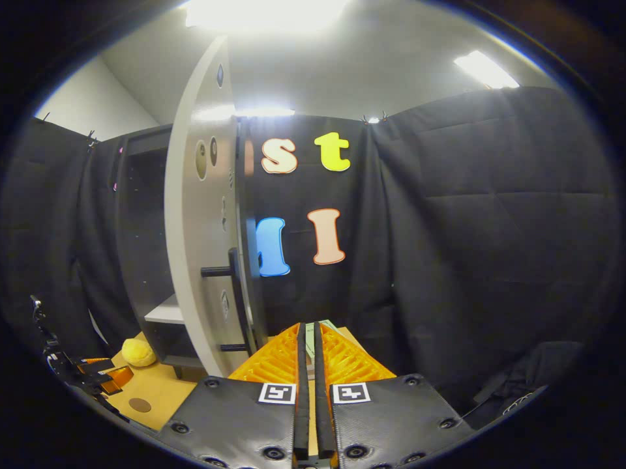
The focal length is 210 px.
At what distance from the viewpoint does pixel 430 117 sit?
0.756m

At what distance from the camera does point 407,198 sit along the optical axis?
89.4 cm

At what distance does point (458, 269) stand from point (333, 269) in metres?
0.612

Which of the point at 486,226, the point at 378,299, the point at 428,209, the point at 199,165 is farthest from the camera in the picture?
the point at 378,299

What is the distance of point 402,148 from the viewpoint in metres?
0.912

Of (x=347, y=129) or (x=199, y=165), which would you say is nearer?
(x=199, y=165)

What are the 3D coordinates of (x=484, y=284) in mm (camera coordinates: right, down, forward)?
(652, 211, 574)

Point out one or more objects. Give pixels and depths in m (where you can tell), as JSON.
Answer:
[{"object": "door", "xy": [201, 215], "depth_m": 0.167}, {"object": "table", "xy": [163, 390]}]

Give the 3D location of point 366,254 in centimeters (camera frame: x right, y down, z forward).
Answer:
(27.8, 11.7, 106.4)

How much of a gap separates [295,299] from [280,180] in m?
0.673

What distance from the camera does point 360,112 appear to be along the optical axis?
1200 millimetres

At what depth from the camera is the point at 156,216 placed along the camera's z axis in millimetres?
506

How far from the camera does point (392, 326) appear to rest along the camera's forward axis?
0.957 m

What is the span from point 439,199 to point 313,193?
0.610m

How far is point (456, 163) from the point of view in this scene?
682mm

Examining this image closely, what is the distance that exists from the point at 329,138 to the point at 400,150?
0.414m

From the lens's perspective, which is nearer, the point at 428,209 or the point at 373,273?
the point at 428,209

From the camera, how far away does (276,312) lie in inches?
38.04
